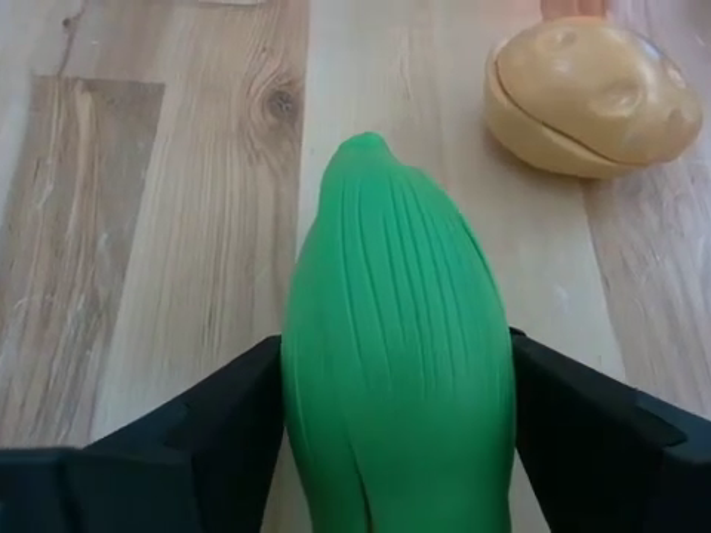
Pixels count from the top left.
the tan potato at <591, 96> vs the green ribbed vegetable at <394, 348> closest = green ribbed vegetable
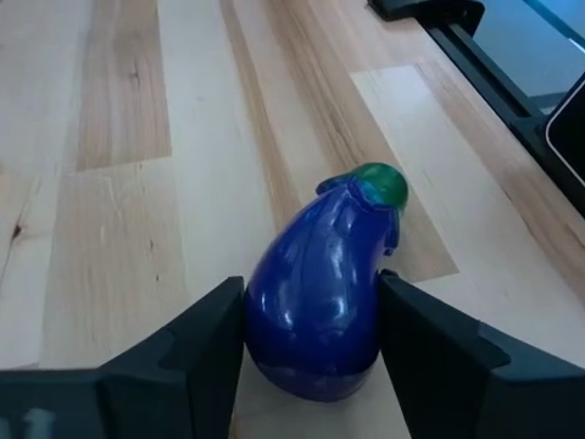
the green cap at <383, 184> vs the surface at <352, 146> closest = green cap at <383, 184>
